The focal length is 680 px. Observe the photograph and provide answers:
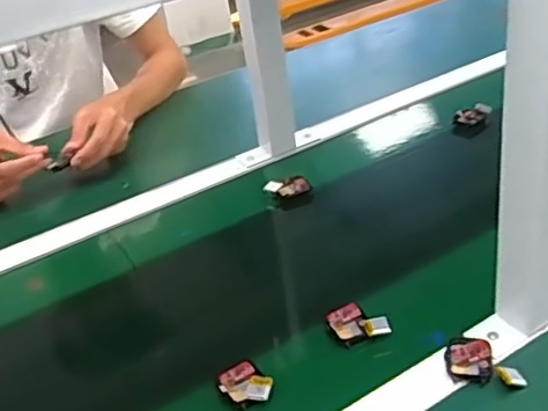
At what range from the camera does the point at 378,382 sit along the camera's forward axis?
58.2 cm

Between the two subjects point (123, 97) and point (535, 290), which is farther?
point (123, 97)

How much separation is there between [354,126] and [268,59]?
0.143 m

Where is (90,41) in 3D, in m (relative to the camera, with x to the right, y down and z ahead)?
(-0.304, -0.273, 1.117)

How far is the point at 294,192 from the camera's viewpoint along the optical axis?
83.4 cm

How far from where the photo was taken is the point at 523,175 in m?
0.523

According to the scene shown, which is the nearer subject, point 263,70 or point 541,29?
point 541,29

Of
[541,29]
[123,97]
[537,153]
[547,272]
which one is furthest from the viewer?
[123,97]

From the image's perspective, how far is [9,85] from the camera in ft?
3.455

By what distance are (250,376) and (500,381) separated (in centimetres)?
20.7

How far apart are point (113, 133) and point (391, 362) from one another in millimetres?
501

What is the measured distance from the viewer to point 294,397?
579 mm

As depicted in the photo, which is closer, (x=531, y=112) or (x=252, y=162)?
(x=531, y=112)

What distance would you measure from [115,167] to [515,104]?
0.657 meters

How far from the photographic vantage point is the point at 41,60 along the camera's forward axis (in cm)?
105.9

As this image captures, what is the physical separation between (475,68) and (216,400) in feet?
1.423

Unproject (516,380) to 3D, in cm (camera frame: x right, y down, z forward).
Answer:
(19.4, 13.9, 54.7)

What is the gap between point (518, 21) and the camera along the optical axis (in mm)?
464

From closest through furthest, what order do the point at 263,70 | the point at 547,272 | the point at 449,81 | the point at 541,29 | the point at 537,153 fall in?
the point at 541,29
the point at 537,153
the point at 547,272
the point at 449,81
the point at 263,70

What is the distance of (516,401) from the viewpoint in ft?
1.752

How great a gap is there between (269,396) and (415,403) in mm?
119

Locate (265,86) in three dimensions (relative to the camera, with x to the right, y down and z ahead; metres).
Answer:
(-0.011, -0.151, 0.852)

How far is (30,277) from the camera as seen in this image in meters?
0.796
